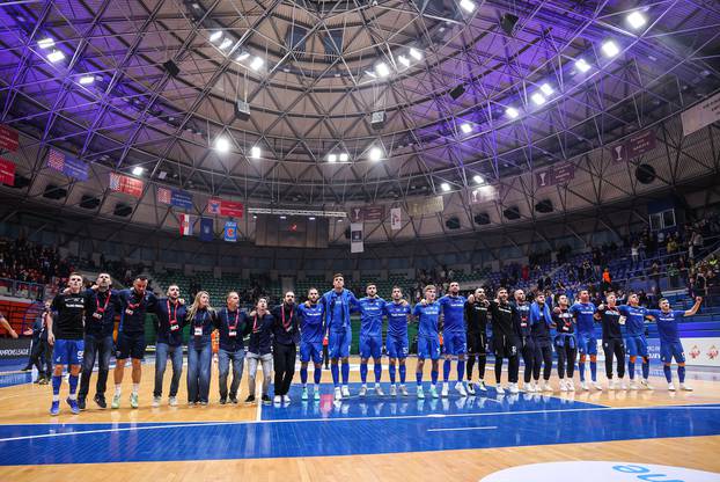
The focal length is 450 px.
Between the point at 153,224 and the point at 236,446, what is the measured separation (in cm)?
3605

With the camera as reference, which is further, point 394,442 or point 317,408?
point 317,408

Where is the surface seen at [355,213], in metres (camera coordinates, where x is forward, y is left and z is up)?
(34.81, 0.31, 2.10)

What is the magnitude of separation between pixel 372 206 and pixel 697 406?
27897 mm

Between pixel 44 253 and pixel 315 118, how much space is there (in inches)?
834

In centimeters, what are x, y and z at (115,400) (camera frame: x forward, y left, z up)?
(917, 499, -324)

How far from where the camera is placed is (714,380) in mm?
13930

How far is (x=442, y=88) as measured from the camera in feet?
95.6

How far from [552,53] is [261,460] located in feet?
88.1

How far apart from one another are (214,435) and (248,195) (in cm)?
3454

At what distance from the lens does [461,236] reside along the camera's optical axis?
41.9 m

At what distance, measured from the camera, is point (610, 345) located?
12.3 meters

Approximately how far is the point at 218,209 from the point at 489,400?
2641 centimetres

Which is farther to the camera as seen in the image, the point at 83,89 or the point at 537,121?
the point at 537,121

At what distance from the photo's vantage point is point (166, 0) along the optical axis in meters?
21.9

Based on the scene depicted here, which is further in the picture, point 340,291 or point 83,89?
point 83,89

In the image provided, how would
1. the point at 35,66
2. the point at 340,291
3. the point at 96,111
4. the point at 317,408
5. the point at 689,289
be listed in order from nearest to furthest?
the point at 317,408 < the point at 340,291 < the point at 689,289 < the point at 35,66 < the point at 96,111

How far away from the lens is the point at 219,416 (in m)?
8.21

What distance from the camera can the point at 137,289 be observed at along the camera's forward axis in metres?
9.70

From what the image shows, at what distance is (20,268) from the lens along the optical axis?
27.4 meters

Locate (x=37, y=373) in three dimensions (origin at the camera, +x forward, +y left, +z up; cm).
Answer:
(1545, 1106, -455)

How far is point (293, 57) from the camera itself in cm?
2752

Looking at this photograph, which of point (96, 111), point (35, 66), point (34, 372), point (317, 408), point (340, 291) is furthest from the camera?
point (96, 111)
